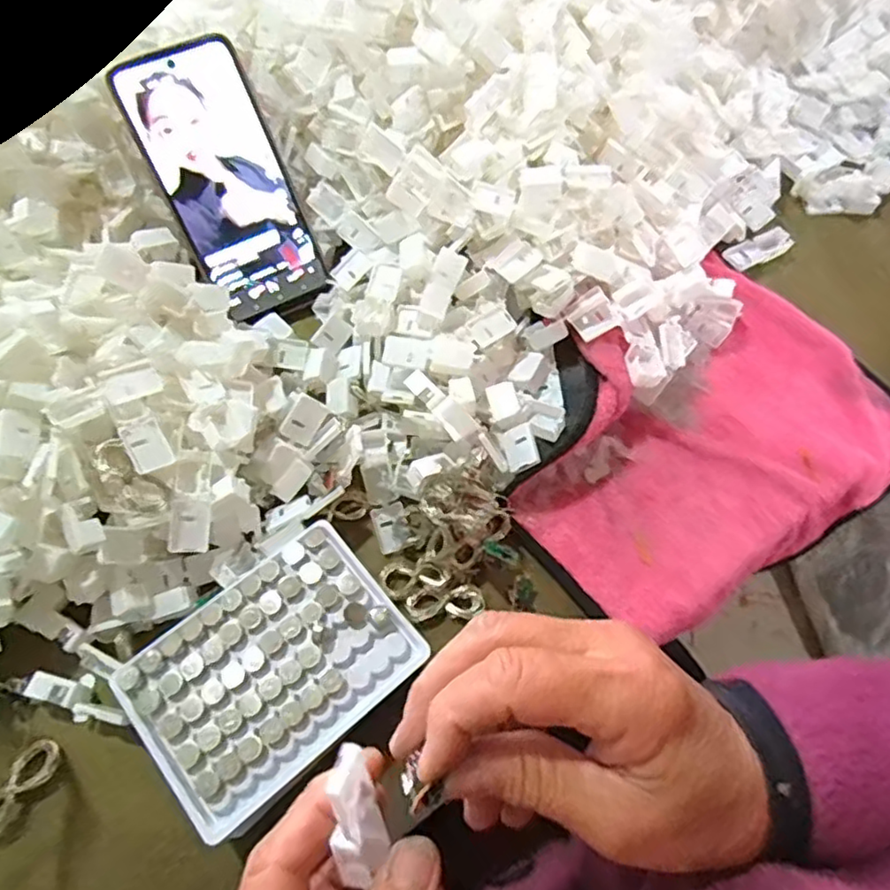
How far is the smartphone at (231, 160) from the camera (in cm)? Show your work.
Edges: (163, 48), (280, 311)
Physical span across the view: about 18.2 cm
Span in the image = sqrt((280 - 163)^2 + (311 - 48)^2) = 288 px
Focal length: about 650 px
Distance = focal length * physical span / span in the image = 650 * 18.2 / 288 = 41.1 cm
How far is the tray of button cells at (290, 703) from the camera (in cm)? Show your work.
Edges: (159, 770), (390, 598)
Physical span across the view: about 14.5 cm
Span in the image = sqrt((390 - 159)^2 + (770 - 598)^2) = 288 px
Distance = focal length * physical span / span in the image = 650 * 14.5 / 288 = 32.7 cm
